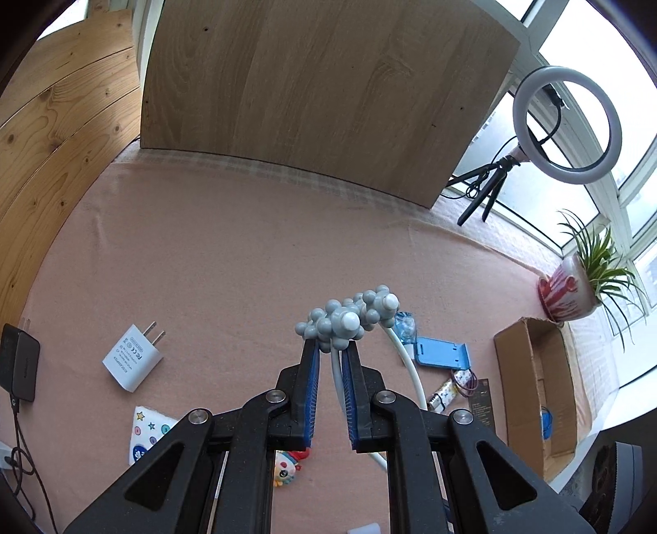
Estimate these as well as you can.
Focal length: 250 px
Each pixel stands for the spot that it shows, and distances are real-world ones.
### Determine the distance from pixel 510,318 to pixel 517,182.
Roughly 0.455 metres

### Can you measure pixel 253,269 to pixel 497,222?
Roughly 0.662 metres

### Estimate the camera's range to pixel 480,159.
Roughly 0.488 metres

